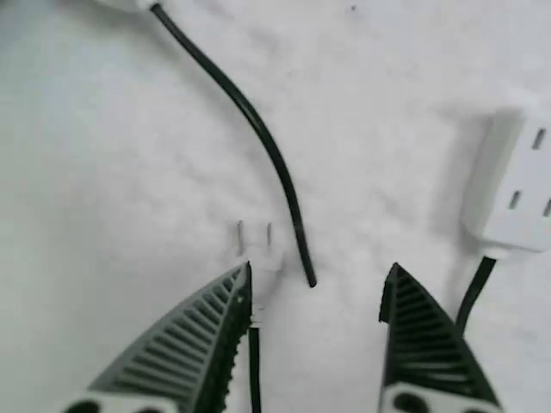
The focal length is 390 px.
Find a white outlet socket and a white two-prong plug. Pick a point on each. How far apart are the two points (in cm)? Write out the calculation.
White outlet socket: at (516, 189), depth ≈ 15.0 cm
White two-prong plug: at (255, 243), depth ≈ 17.3 cm
Difference in the image plane ≈ 10.3 cm
Depth difference = 17.3 − 15.0 = 2.3 cm
Distance = √(difference in the image plane² + depth difference²) = √(10.3² + 2.3²) = 10.6 cm
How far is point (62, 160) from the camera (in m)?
0.162
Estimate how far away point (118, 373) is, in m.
0.086
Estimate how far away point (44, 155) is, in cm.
16.1
